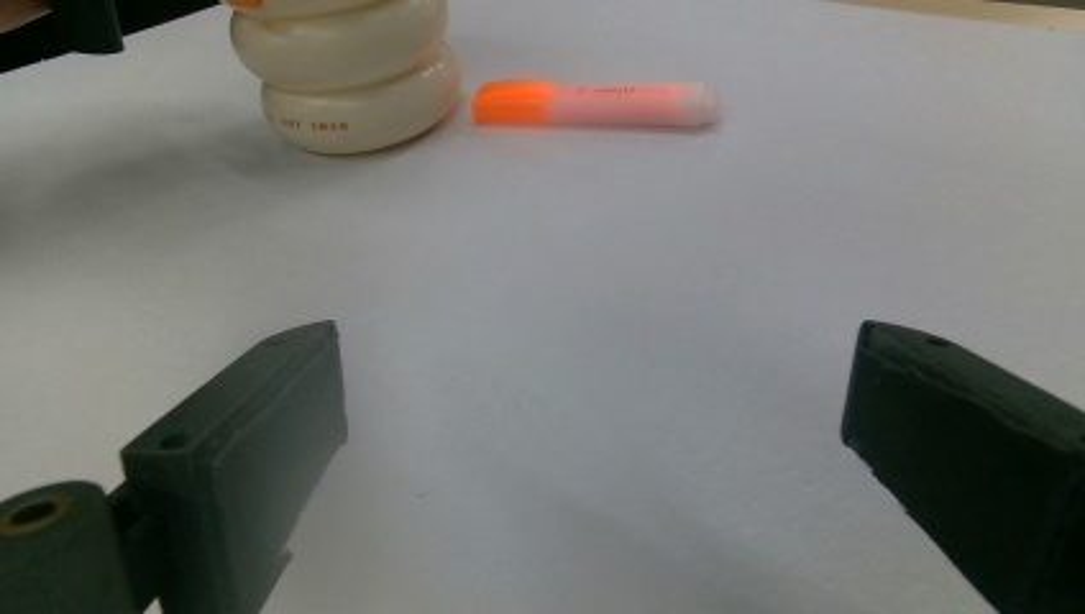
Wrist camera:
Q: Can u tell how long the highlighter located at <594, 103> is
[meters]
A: 0.119 metres.
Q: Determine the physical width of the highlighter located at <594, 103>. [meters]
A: 0.020 metres.
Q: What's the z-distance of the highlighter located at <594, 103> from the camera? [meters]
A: 0.265 metres.
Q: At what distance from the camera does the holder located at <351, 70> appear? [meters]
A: 0.241 metres.
